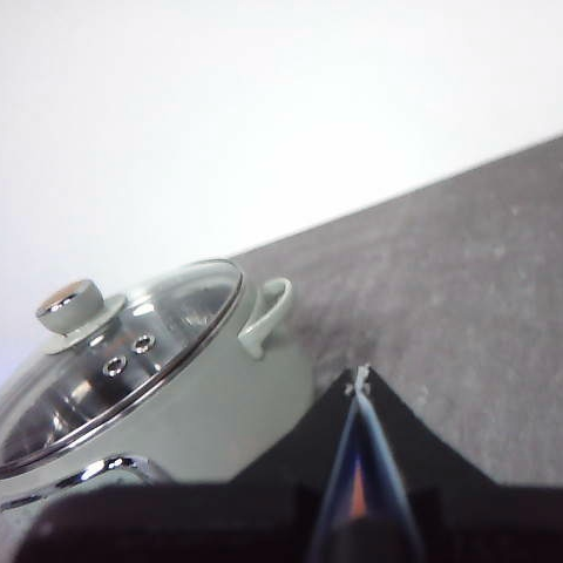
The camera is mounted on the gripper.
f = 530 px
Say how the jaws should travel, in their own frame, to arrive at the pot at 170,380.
left: 11.7 cm, down: 10.6 cm, forward: 17.0 cm
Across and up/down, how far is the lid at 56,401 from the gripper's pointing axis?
left: 26.3 cm, down: 19.6 cm
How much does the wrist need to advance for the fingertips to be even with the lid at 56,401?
28.0 cm
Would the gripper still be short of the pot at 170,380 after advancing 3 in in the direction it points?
yes
